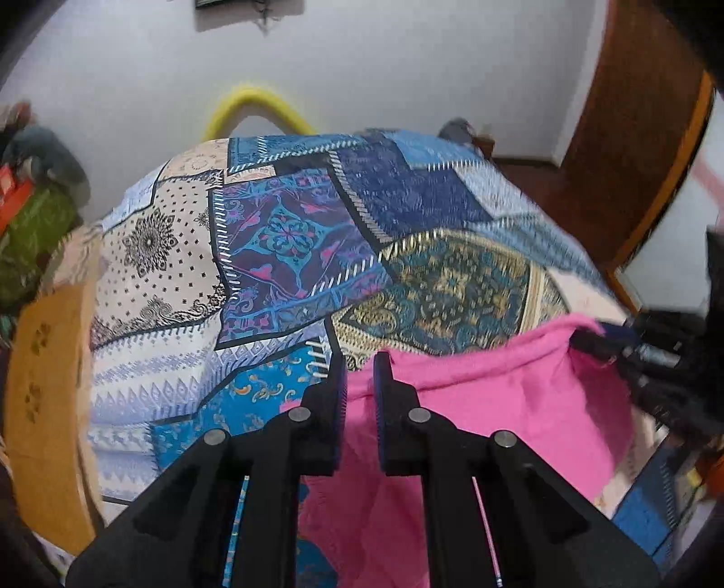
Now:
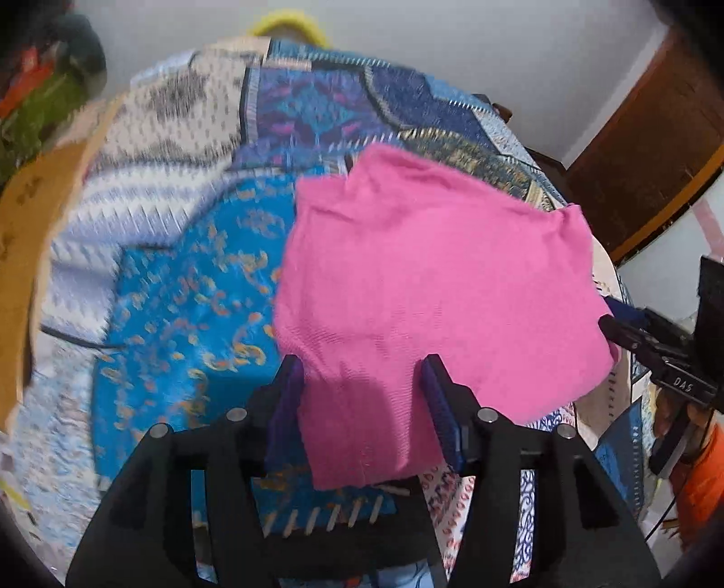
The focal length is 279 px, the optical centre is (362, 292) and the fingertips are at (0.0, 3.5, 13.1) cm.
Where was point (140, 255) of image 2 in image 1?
[167, 430]
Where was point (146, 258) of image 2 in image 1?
[173, 430]
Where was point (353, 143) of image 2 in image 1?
[334, 279]
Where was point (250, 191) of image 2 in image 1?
[245, 387]
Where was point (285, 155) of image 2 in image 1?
[270, 315]
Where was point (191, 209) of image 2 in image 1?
[199, 376]
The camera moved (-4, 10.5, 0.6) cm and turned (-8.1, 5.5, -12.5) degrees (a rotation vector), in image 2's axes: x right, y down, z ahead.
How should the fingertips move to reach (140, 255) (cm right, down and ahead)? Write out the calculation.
Match in image 1: (167, 430)
Lens distortion: too large to triangulate
Depth ≈ 21.1 cm
Right of the camera ≈ -22.4 cm
Down from the camera ≈ -3.7 cm
From the fingertips = (right, down, depth) − fingertips = (-22.4, -3.7, 21.1) − (0.0, 3.5, 13.1) = (-22.4, -7.2, 8.0) cm
Would closing now pinch that exact spot? no
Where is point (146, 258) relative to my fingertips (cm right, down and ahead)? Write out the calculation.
Match in image 1: (173, 430)
Lens distortion: too large to triangulate
Depth ≈ 21.6 cm
Right of the camera ≈ -21.8 cm
Down from the camera ≈ -3.4 cm
From the fingertips = (right, down, depth) − fingertips = (-21.8, -3.4, 21.6) − (0.0, 3.5, 13.1) = (-21.8, -6.9, 8.5) cm
Would closing now pinch that exact spot? no
